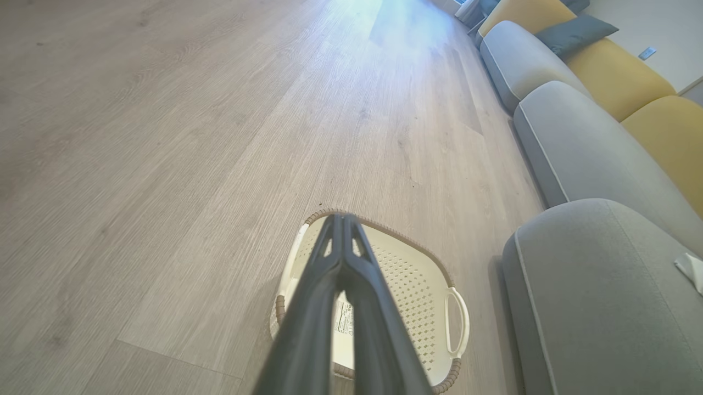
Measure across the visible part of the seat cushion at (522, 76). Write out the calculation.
True span ~ 48.1 cm
Edge pixels: (500, 96), (552, 52)
Span in the image = sqrt((552 - 500)**2 + (96 - 52)**2) = 68 px
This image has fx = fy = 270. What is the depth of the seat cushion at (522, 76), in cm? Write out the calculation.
Distance from the camera = focal length * true span / span in the image = 270 * 48.1 / 68 = 191.0 cm
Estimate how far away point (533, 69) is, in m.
1.666
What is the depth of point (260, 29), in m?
1.012
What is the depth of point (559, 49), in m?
2.120
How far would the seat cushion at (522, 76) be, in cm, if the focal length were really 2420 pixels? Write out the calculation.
Distance from the camera = focal length * true span / span in the image = 2420 * 48.1 / 68 = 1711.8 cm
